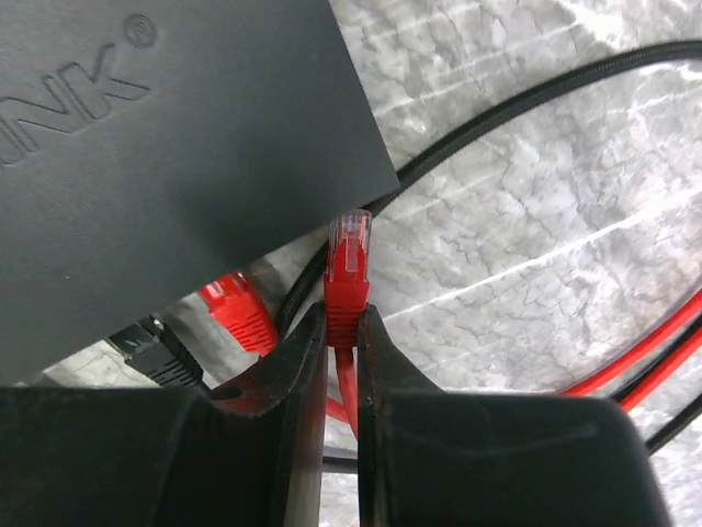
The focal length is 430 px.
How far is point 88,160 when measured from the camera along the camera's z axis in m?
0.089

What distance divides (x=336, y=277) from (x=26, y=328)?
0.078 m

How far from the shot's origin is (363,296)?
0.428ft

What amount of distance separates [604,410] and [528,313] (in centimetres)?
15.6

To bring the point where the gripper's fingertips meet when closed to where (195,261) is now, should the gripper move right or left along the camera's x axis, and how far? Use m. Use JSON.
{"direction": "left", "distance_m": 0.035}

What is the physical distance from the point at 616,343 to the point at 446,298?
0.343ft

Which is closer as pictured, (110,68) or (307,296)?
(110,68)

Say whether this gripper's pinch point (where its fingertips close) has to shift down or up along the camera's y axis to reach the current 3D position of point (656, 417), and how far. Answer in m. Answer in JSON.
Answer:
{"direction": "down", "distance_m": 0.075}

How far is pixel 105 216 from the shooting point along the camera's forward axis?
0.311 ft

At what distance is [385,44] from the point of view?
11.6 cm

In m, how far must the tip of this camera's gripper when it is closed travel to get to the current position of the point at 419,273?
0.031

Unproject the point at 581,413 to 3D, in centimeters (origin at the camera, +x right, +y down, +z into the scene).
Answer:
(1.8, 1.2, 3.4)

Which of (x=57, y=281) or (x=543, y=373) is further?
(x=543, y=373)

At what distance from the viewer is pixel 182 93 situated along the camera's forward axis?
0.087 metres

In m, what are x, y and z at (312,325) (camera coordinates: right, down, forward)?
(-0.013, 0.018, 0.120)

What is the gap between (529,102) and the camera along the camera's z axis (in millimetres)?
132

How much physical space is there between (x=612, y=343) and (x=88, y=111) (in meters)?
0.226

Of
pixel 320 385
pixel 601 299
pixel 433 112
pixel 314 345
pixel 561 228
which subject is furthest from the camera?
pixel 601 299

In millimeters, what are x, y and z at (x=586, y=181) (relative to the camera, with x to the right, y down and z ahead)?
(83, -29, 156)

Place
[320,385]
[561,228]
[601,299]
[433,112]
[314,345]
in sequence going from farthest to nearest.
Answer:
1. [601,299]
2. [561,228]
3. [433,112]
4. [314,345]
5. [320,385]

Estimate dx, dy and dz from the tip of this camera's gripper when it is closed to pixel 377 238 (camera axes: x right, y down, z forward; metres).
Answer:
(0.012, -0.026, -0.004)

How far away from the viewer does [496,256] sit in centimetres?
16.2

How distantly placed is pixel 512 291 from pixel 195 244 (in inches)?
4.89

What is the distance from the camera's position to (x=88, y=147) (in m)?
0.087

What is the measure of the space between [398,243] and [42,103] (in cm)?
10.3

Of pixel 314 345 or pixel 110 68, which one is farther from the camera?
pixel 314 345

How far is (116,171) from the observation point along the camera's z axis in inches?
3.58
